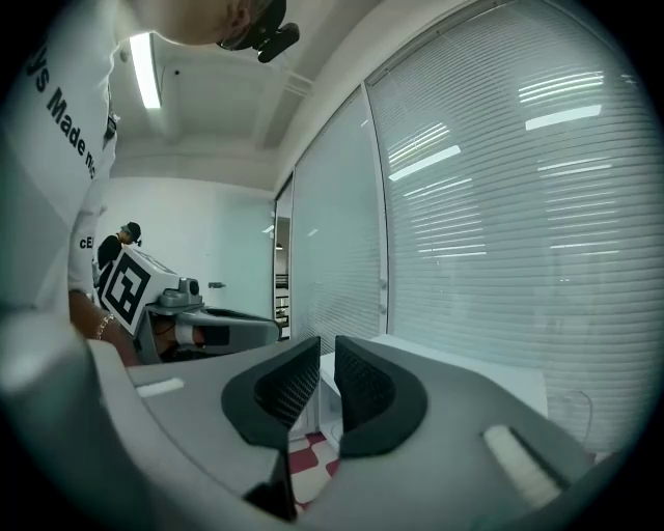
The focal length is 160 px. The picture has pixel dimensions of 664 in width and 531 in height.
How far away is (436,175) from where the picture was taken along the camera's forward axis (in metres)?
0.430

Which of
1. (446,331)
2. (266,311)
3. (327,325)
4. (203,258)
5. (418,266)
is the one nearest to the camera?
(446,331)

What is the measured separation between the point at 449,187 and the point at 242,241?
8.701ft

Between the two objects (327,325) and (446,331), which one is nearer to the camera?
(446,331)

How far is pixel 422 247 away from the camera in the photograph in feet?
1.570

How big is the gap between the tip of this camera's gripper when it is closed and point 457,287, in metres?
0.461

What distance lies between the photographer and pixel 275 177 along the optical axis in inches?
104.64

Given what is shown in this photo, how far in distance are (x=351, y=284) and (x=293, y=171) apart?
5.784 feet

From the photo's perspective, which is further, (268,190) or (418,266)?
(268,190)

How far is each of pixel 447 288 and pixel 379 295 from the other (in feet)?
0.889

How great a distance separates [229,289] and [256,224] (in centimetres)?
115.5

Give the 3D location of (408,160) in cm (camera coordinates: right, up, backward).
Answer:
(30.0, 40.3, -51.6)

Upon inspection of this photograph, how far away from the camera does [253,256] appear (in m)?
2.409

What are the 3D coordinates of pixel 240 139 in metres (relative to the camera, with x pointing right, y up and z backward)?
(-1.778, 2.395, -2.315)

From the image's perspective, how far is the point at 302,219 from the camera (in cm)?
142.8

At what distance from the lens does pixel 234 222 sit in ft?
7.459

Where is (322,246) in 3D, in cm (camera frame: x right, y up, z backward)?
(-6.7, 11.3, -107.3)

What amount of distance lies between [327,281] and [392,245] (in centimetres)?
52.5

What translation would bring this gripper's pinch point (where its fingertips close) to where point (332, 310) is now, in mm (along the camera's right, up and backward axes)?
(11, -237, -815)

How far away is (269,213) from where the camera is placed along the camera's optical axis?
2.594 meters

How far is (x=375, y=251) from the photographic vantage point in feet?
2.149

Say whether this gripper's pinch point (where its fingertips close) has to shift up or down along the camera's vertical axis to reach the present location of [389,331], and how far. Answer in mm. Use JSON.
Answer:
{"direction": "down", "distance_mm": 214}

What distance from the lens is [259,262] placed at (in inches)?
96.77

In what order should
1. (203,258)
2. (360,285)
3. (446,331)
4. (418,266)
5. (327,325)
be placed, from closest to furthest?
(446,331) < (418,266) < (360,285) < (327,325) < (203,258)

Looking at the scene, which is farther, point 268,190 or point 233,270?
point 268,190

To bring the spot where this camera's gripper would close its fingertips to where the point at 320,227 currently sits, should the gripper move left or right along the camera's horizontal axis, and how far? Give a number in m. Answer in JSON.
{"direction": "left", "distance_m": 0.078}

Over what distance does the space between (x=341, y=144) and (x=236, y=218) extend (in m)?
2.132
